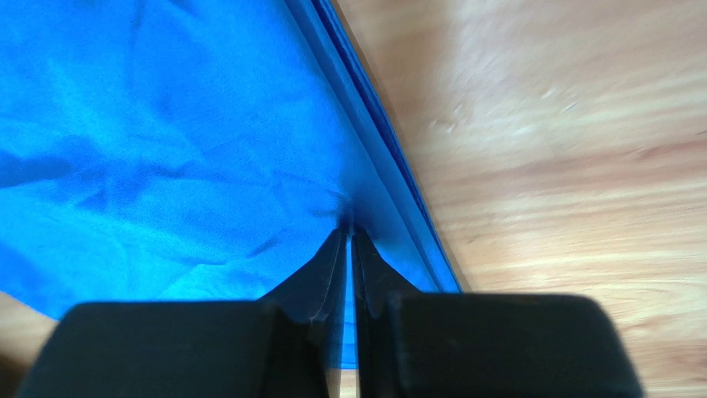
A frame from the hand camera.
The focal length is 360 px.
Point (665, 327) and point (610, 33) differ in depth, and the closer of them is point (610, 33).
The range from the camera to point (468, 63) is 0.11 metres.
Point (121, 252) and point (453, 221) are 0.16 metres apart.
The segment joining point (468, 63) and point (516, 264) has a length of 0.09 metres.
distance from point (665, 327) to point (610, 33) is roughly 0.15 metres
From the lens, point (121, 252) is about 0.18 metres away.
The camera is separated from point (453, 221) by 0.15 metres.
